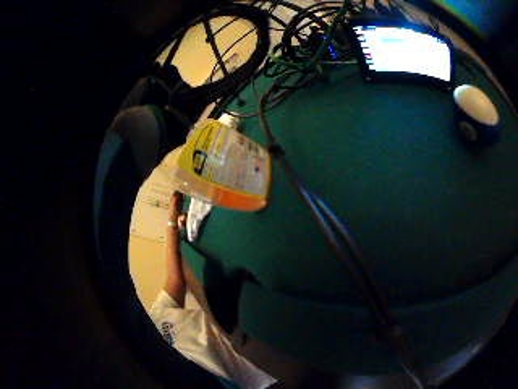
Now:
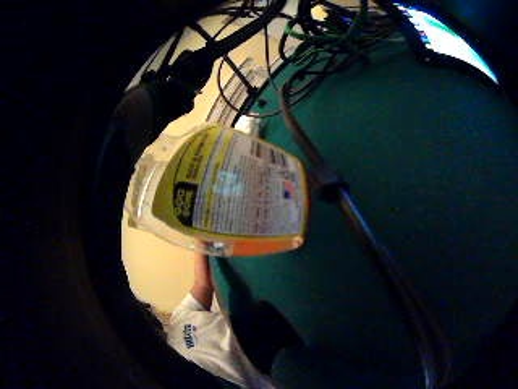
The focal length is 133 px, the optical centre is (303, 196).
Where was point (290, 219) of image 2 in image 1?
[258, 185]
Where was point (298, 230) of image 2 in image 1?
[263, 193]
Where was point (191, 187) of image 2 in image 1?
[204, 154]
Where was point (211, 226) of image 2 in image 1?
[212, 177]
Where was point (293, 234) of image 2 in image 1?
[260, 194]
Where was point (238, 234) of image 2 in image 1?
[226, 186]
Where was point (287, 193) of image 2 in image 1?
[257, 169]
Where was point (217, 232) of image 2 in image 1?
[215, 181]
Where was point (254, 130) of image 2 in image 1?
[234, 127]
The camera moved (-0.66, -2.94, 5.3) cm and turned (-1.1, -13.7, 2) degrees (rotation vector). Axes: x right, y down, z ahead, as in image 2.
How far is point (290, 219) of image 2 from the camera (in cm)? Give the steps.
Match in image 1: (258, 185)
Lens distortion: small
Without the rotation = (258, 185) rotated by (1.1, 13.7, -2) degrees = (291, 184)
Disparity in y = 184 − 219 = -35 px
Pixels from centre = 184 − 196 = -12 px
Depth = (focal length × move down − pixels from centre × move ahead) / disparity = (133 × (-2.94) − (-12) × 5.3) / (-35) = (-391.02 − (-63.6)) / (-35) = -327.42 / (-35) = 9.4 cm
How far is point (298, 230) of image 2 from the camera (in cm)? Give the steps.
Match in image 1: (263, 193)
Lens distortion: small
Without the rotation = (263, 193) rotated by (1.1, 13.7, -2) degrees = (296, 191)
Disparity in y = 191 − 230 = -39 px
Pixels from centre = 191 − 196 = -5 px
Depth = (focal length × move down − pixels from centre × move ahead) / disparity = (133 × (-2.94) − (-5) × 5.3) / (-39) = (-391.02 − (-26.5)) / (-39) = -364.52 / (-39) = 9.3 cm
